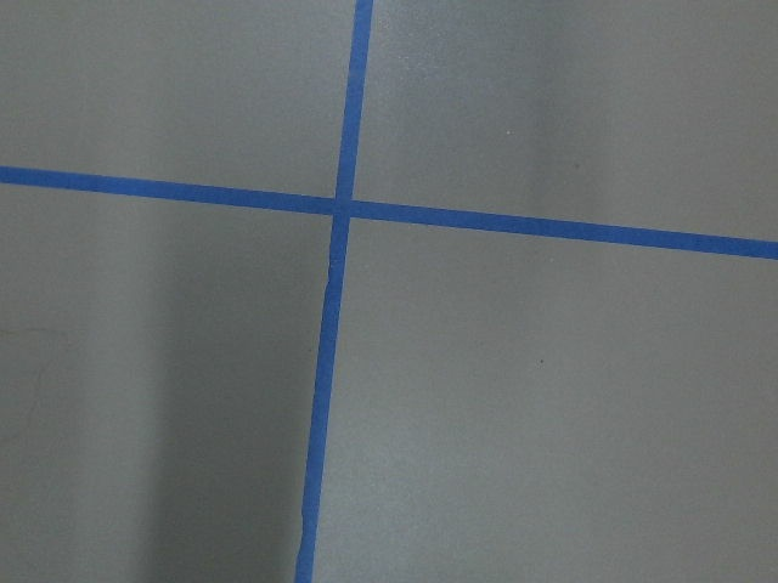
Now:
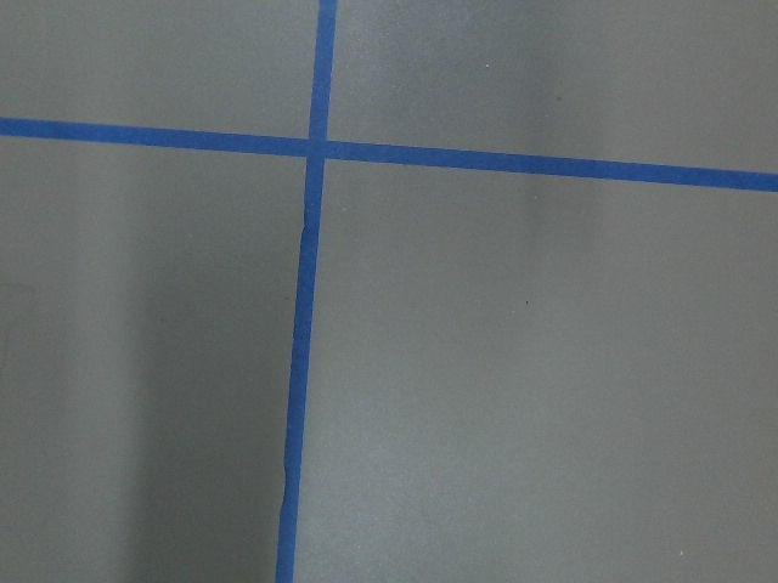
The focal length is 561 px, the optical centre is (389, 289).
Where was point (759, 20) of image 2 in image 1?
[760, 98]
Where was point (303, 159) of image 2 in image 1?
[329, 217]
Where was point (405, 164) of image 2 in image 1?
[426, 224]
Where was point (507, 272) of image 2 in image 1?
[520, 329]
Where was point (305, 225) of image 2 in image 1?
[330, 279]
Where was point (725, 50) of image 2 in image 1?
[728, 125]
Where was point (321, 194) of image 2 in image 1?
[345, 251]
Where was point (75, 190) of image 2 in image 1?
[108, 240]
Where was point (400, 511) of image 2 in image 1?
[413, 555]
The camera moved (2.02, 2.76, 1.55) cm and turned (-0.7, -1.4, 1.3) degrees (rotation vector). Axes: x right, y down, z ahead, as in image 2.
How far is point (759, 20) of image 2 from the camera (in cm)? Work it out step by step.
Match in image 1: (760, 98)
Lens distortion: small
Corrected for the turn = (760, 98) rotated by (0.7, 1.4, -1.3) degrees = (777, 78)
Shift in y = 78 - 20 = 58 px
Pixels from centre = 78 - 289 = -211 px
Depth = (focal length * move down - pixels from centre * move ahead) / shift = (561 * 2.76 - (-211) * 1.55) / 58 = (1548.36 - (-327.05)) / 58 = 1875.41 / 58 = 32.3 cm
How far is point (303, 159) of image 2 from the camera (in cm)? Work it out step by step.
Match in image 1: (329, 217)
Lens distortion: small
Corrected for the turn = (329, 217) rotated by (0.7, 1.4, -1.3) degrees = (341, 211)
Shift in y = 211 - 159 = 52 px
Pixels from centre = 211 - 289 = -78 px
Depth = (focal length * move down - pixels from centre * move ahead) / shift = (561 * 2.76 - (-78) * 1.55) / 52 = (1548.36 - (-120.9)) / 52 = 1669.26 / 52 = 32.1 cm
